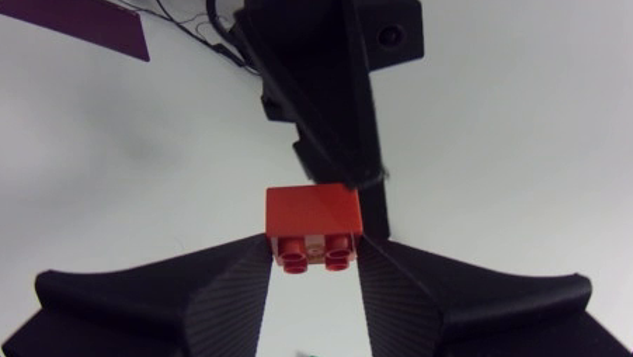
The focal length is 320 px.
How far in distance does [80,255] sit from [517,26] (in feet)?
2.978

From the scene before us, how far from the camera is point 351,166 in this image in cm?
9.2

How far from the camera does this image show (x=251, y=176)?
1.704 ft

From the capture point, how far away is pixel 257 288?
3.64 inches

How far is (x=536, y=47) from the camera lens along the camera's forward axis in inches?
22.64

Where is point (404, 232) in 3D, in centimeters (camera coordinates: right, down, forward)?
(21.5, 13.4, 75.4)

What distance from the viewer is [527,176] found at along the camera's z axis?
590 mm

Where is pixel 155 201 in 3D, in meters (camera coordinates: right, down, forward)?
(-0.183, 0.029, 0.330)

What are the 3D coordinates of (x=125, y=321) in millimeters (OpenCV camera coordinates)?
(-29, 22, 39)

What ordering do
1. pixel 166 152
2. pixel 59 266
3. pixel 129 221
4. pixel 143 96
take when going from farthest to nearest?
pixel 143 96, pixel 166 152, pixel 129 221, pixel 59 266

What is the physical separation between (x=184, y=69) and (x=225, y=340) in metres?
0.665

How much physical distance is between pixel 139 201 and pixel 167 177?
0.066 metres

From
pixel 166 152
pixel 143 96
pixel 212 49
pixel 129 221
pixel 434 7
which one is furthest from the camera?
pixel 212 49

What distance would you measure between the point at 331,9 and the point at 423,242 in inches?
27.19

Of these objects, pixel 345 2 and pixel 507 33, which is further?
pixel 507 33

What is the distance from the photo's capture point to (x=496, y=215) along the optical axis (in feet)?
2.056

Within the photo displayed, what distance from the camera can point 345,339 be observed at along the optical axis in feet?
1.272

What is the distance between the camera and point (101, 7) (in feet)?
1.669

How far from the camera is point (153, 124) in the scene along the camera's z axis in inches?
16.50

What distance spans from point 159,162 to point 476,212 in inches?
24.98

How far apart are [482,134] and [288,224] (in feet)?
2.251

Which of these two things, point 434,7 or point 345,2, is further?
point 434,7

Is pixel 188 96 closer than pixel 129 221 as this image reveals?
No
